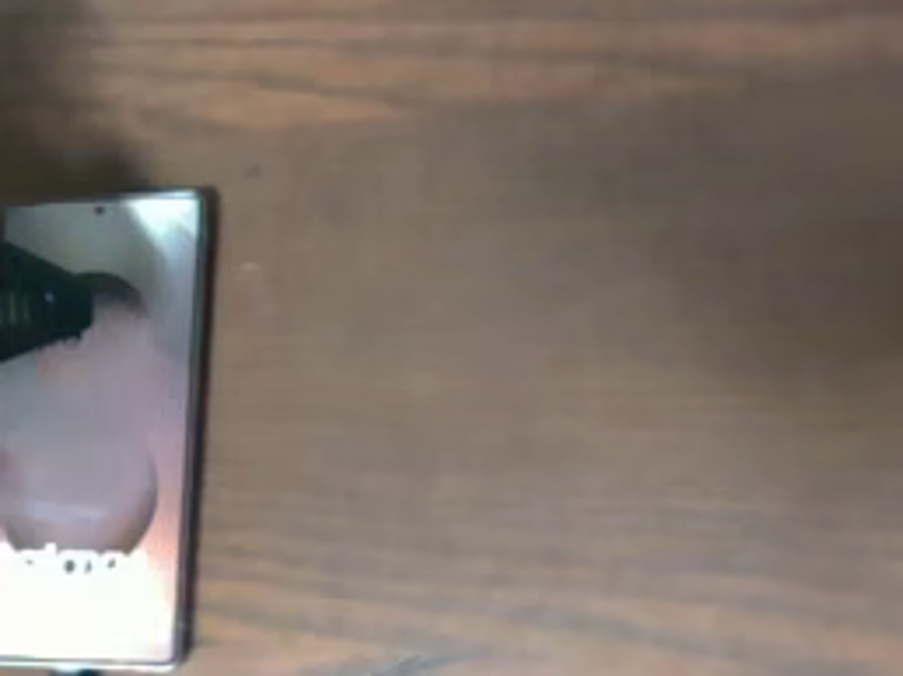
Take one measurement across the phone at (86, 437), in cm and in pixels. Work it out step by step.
Physical size: about 16.4 cm
Endpoints: (72, 668), (102, 200)
Size in the image = sqrt((102 - 72)^2 + (668 - 200)^2) = 469 px
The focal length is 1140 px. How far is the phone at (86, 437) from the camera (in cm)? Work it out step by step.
Depth = focal length * physical size / size in the image = 1140 * 16.4 / 469 = 39.9 cm
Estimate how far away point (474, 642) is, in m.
0.339
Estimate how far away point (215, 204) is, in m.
0.403
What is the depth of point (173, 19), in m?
0.429
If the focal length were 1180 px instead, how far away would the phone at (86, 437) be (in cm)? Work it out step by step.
Depth = focal length * physical size / size in the image = 1180 * 16.4 / 469 = 41.3 cm
